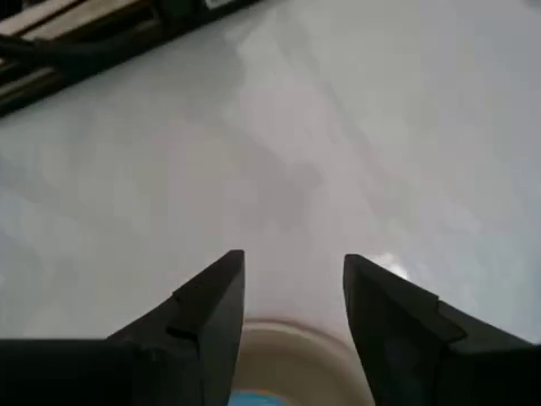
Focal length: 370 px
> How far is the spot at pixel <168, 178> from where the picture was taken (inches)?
14.7 in
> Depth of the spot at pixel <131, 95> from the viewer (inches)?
16.8 in
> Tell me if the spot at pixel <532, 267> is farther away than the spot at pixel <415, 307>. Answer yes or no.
Yes
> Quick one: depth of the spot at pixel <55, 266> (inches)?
14.2 in
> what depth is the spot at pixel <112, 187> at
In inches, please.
15.1 in
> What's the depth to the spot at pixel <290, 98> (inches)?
15.2 in
